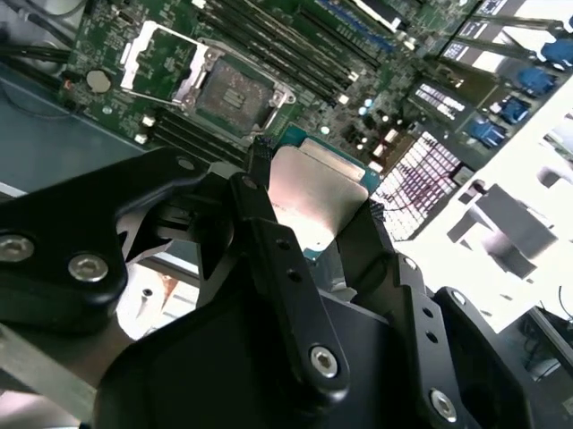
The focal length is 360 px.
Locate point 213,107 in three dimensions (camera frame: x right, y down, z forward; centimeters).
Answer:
(-6.9, -10.2, 34.3)

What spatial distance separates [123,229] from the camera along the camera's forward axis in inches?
3.25

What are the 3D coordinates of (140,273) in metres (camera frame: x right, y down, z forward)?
(-0.183, 0.077, 0.448)

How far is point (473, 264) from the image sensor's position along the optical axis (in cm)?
49.5

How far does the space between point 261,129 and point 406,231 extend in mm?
173

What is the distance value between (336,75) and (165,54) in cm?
15.7

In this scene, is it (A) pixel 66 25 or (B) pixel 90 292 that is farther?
(A) pixel 66 25

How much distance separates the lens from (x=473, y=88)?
261mm

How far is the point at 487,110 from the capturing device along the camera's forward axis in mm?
247

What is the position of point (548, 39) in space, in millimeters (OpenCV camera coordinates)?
(170, -112, 227)

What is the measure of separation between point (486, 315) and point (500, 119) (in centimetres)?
41.4

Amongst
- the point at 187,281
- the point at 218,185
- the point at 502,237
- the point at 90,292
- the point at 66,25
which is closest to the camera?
the point at 90,292

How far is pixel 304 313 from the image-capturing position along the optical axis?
70 mm

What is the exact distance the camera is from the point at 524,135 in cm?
21.5

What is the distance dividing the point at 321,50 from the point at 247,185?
0.848 feet

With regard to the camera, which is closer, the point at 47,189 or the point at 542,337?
the point at 47,189

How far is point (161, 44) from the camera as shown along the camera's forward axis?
0.314 metres

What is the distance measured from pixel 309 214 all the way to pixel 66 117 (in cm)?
29.5

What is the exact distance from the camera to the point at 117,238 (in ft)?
0.239

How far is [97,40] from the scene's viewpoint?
31.1 cm

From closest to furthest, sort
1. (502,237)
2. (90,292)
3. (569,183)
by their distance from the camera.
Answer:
(90,292)
(569,183)
(502,237)

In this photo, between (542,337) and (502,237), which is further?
(542,337)

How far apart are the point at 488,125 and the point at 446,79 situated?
0.062 metres
